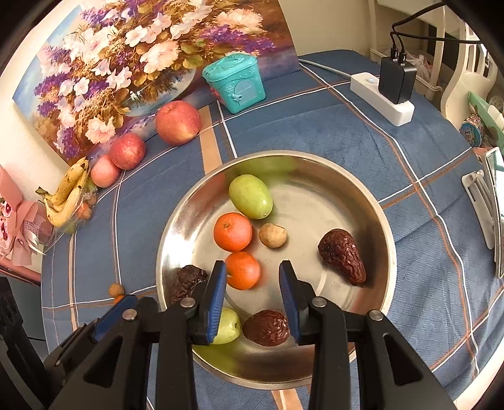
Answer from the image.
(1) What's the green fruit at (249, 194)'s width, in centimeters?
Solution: 4.9cm
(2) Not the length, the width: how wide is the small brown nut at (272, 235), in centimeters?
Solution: 2.7cm
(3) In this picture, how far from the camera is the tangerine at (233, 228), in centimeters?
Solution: 18.0cm
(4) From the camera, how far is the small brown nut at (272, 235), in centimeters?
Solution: 17.7cm
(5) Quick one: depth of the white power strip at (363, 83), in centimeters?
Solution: 21.3cm
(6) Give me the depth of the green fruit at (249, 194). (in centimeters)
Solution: 18.5cm
